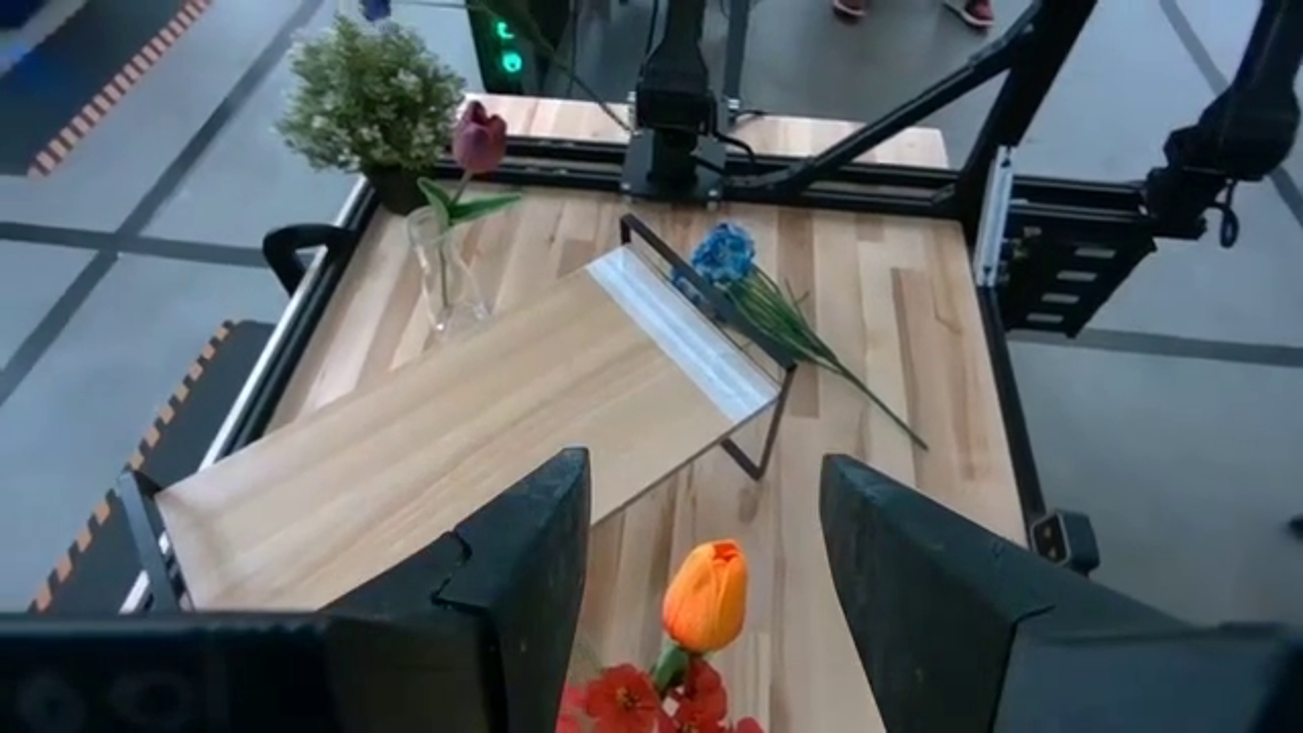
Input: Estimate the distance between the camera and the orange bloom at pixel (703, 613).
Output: It's 28.5cm away.
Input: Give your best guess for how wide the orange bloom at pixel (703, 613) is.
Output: I'd say 3.4cm.
